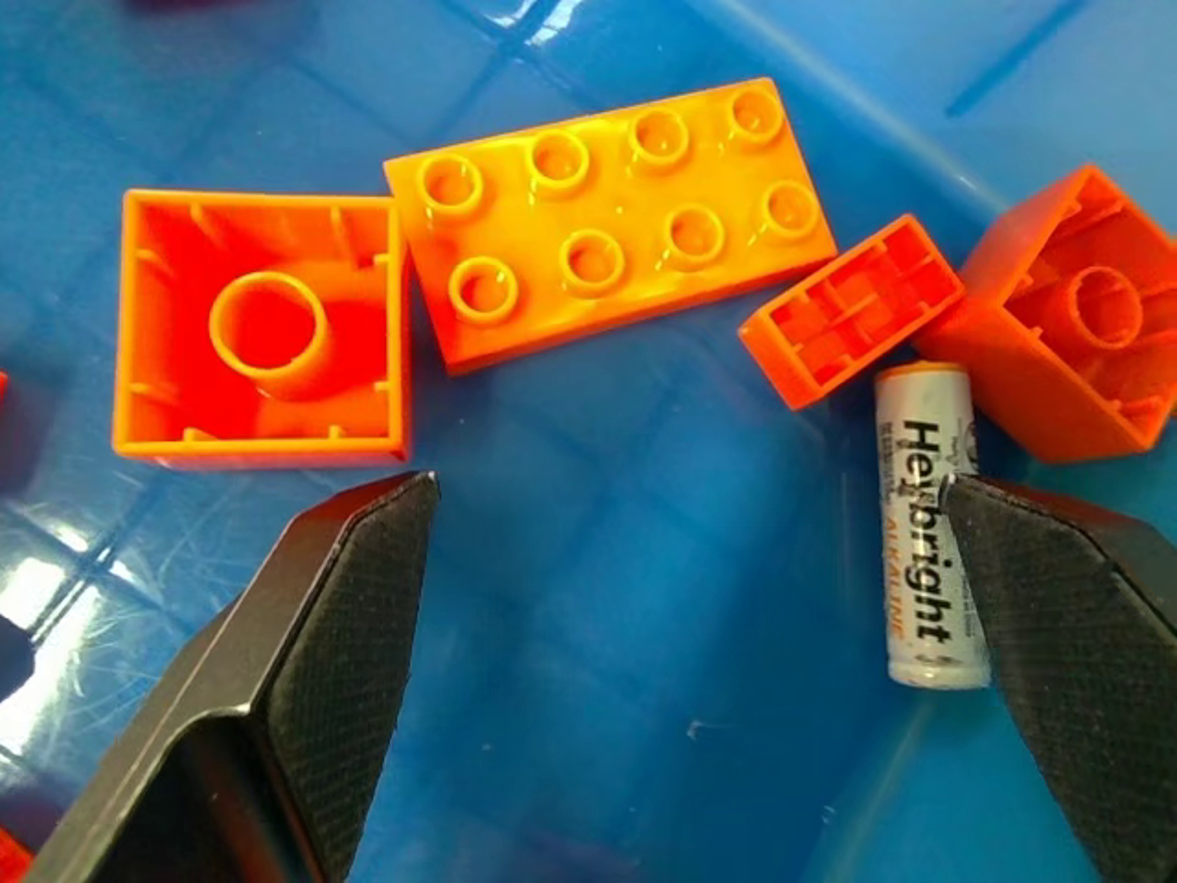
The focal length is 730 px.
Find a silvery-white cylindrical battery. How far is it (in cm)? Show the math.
Location: (922, 525)
Edges: (918, 363), (940, 688)
Span in the image = √((940 - 918)² + (688 - 363)²) = 326 px
Actual span ≈ 4.9 cm
Distance = focal length · actual span / span in the image = 730 · 4.9 / 326 = 11.0 cm
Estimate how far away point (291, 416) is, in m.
0.106
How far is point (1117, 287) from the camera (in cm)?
10.8
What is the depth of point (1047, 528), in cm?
7.9
